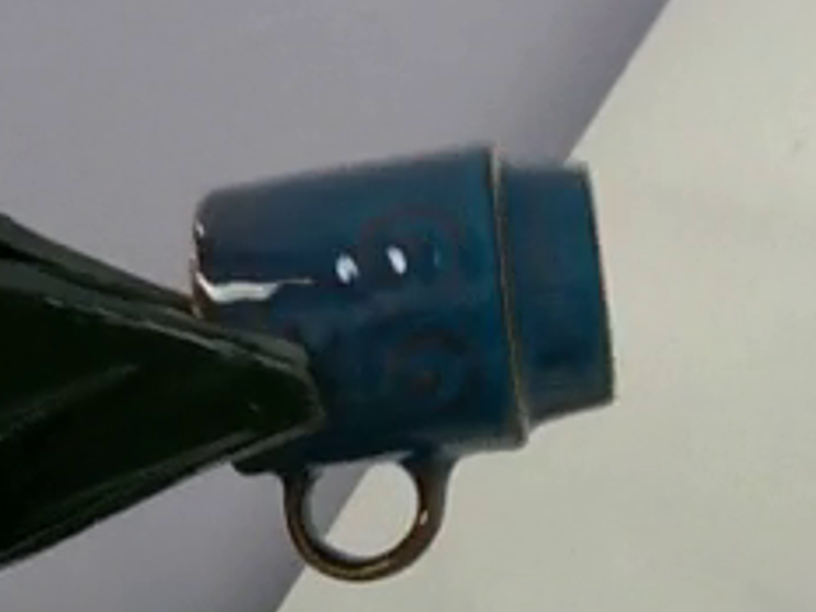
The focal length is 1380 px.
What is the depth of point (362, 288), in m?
0.263
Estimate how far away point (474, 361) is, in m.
0.266
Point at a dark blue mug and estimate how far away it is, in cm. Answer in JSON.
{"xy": [439, 292], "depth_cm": 26.2}
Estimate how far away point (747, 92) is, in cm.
64.6
